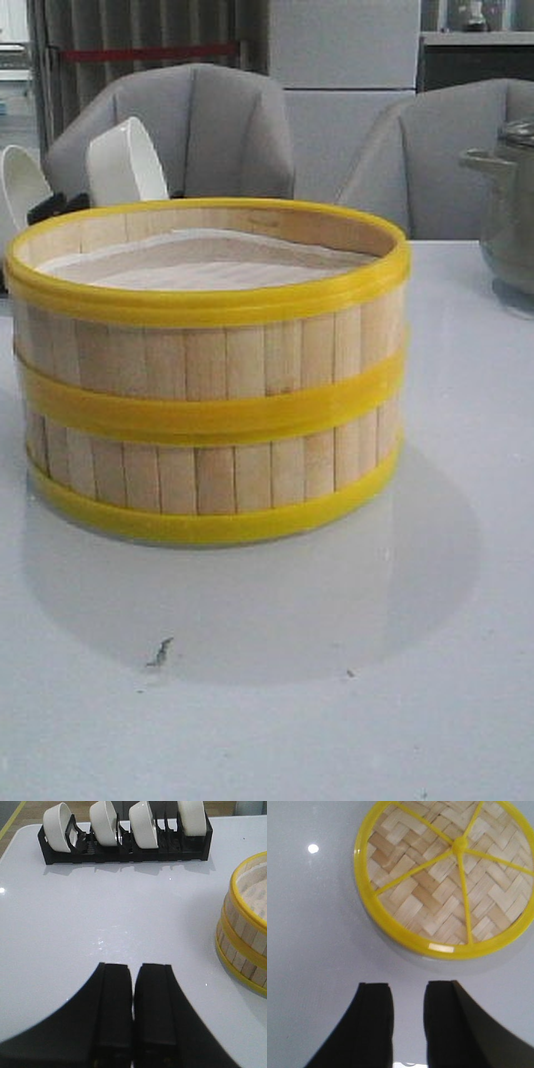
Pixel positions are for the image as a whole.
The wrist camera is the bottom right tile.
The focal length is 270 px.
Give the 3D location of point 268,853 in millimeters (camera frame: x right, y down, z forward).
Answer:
(-147, -91, 309)

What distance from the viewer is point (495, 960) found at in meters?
0.304

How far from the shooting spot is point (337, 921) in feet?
0.975

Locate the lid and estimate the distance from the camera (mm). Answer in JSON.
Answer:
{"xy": [450, 876], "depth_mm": 282}

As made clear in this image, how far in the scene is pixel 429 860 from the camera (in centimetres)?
28.4

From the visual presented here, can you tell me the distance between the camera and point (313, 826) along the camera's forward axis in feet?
1.056

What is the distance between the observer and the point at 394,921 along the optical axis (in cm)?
28.0

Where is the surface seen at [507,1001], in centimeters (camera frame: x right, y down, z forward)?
(11.5, 7.2, 29.5)

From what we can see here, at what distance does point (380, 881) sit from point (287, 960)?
0.409 feet

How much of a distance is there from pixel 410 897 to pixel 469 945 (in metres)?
0.078

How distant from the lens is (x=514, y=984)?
300mm

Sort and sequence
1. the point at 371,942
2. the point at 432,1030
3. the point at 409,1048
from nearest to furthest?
the point at 432,1030 < the point at 409,1048 < the point at 371,942

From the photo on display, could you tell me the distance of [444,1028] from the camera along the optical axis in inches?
3.49

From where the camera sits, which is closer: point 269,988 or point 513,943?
point 269,988

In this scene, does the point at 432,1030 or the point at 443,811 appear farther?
the point at 443,811

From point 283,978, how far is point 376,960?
0.304ft

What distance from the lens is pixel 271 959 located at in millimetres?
281

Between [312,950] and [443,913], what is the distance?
14.1 centimetres
